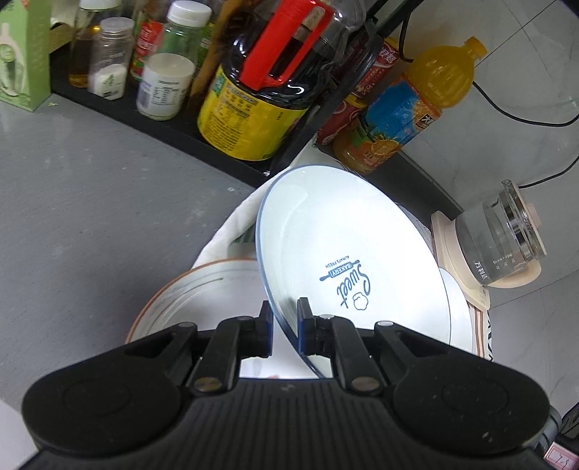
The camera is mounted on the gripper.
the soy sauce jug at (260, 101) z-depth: 203 mm
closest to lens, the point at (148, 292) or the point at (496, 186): The point at (148, 292)
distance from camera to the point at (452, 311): 376 mm
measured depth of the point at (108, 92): 213 mm
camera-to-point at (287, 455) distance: 38 mm
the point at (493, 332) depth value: 852 mm
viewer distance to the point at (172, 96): 229 mm
